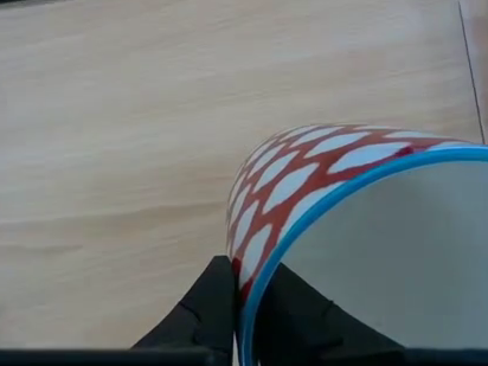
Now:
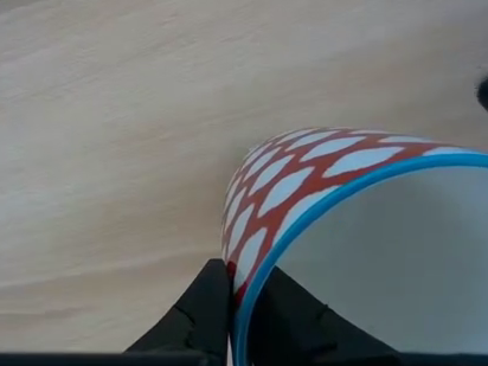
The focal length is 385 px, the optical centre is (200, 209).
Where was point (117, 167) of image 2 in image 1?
[114, 132]
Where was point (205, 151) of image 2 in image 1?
[183, 126]
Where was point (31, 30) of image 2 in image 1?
[56, 22]
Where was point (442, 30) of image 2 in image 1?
[359, 56]
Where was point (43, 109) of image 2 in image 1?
[59, 82]
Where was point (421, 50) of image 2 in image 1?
[344, 69]
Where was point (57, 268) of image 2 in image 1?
[58, 209]
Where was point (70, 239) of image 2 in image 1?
[71, 187]
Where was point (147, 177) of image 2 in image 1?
[136, 142]
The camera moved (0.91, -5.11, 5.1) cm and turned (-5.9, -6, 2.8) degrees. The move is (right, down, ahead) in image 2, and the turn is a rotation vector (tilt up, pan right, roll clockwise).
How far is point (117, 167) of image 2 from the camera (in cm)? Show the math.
Match in image 1: (114, 132)
Lens distortion: small
With the camera's turn undone = (114, 132) rotated by (5.9, 6, -2.8) degrees = (149, 95)
Disparity in y = 95 − 167 = -72 px
Pixels from centre = 95 − 209 = -114 px
Depth = (focal length × move down − pixels from centre × move ahead) ÷ disparity = (385 × (-5.11) − (-114) × 5.1) ÷ (-72) = (-1967.35 − (-581.4)) ÷ (-72) = -1385.95 ÷ (-72) = 19.2 cm
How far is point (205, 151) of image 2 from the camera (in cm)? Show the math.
Match in image 1: (183, 126)
Lens distortion: small
With the camera's turn undone = (183, 126) rotated by (5.9, 6, -2.8) degrees = (218, 83)
Disparity in y = 83 − 151 = -68 px
Pixels from centre = 83 − 209 = -126 px
Depth = (focal length × move down − pixels from centre × move ahead) ÷ disparity = (385 × (-5.11) − (-126) × 5.1) ÷ (-68) = (-1967.35 − (-642.6)) ÷ (-68) = -1324.75 ÷ (-68) = 19.5 cm
